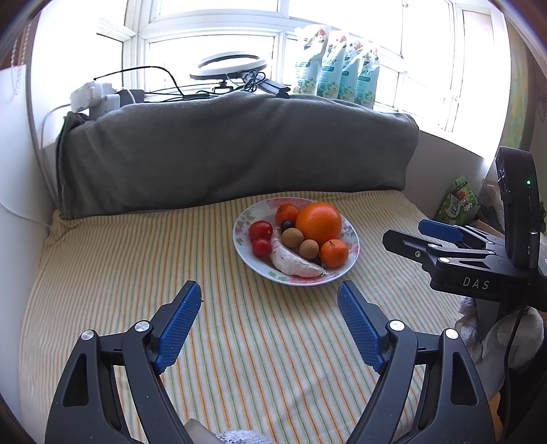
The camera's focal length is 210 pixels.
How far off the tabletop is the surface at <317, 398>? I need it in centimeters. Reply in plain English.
It's 0 centimeters up.
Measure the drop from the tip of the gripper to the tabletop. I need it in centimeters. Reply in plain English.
I'd estimate 11 centimeters.
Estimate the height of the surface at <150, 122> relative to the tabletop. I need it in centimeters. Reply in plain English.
Its height is 17 centimeters.
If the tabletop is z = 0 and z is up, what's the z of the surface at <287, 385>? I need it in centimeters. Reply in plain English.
Its height is 0 centimeters.
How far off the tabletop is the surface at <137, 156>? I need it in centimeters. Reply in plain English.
Its height is 12 centimeters.
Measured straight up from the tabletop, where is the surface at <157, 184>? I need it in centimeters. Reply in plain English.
It's 6 centimeters up.
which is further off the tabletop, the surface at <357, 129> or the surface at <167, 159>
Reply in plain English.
The surface at <357, 129> is higher.
